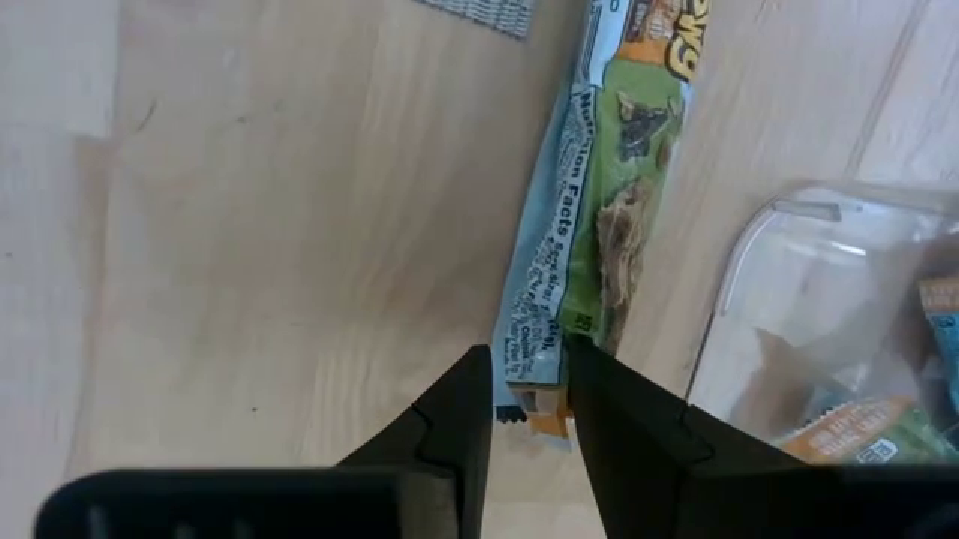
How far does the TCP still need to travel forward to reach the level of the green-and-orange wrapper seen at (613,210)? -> About 0.007 meters, forward only.
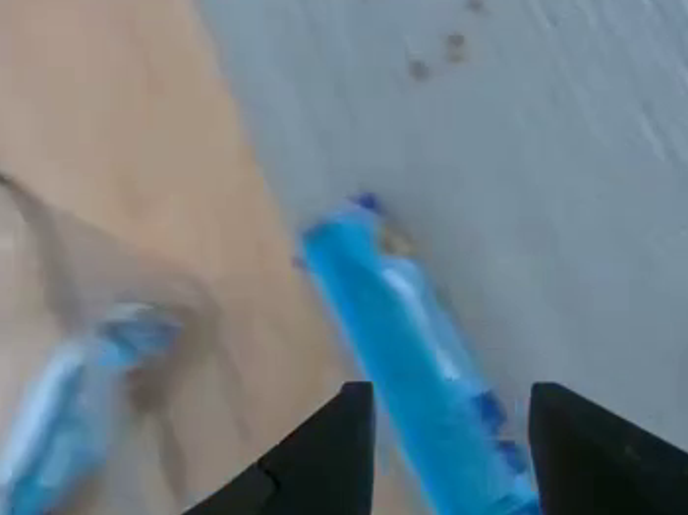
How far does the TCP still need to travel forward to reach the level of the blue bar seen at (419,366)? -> About 0.101 meters, forward only.
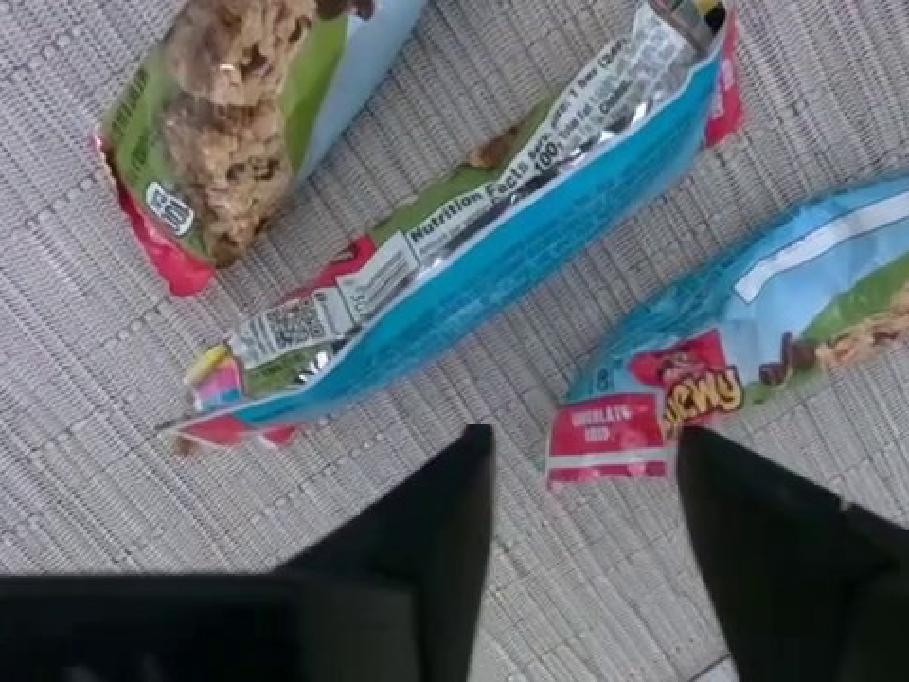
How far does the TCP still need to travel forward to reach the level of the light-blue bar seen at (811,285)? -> About 0.043 meters, forward only.
